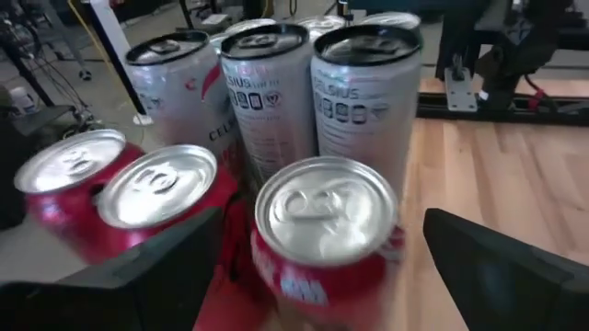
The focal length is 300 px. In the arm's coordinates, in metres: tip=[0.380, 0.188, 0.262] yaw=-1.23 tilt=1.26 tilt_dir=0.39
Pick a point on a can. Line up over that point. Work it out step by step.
Can: pixel (321, 229)
Spot straight below the gripper: (324, 221)
Offset right in the picture ~ -0.002 m
Offset up in the picture ~ -0.002 m
Picture right, in the arm's axes = (cos(yaw), sin(yaw)) = (cos(-1.23), sin(-1.23)) = (0.334, -0.942)
Picture up, in the arm's axes = (-sin(yaw), cos(yaw)) = (0.942, 0.334)
Move = offset right * picture right + offset up * picture up = -0.002 * (0.334, -0.942) + (-0.002) * (0.942, 0.334) = (-0.003, 0.001) m
Goal = tip + move = (0.380, 0.188) + (-0.003, 0.001) = (0.377, 0.189) m
Distance to move = sqrt((-0.003)**2 + 0.001**2) = 0.003 m
Lined up already (within 0.02 m)? 0.003 < 0.02, so yes
